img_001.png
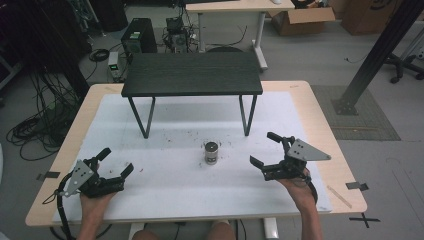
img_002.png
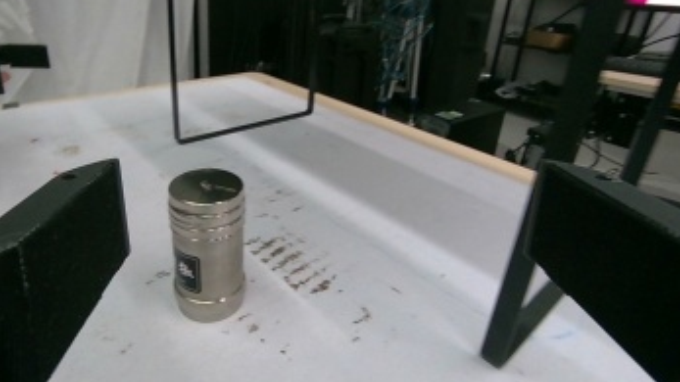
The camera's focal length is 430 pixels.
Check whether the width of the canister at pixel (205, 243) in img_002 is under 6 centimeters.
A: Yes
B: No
A
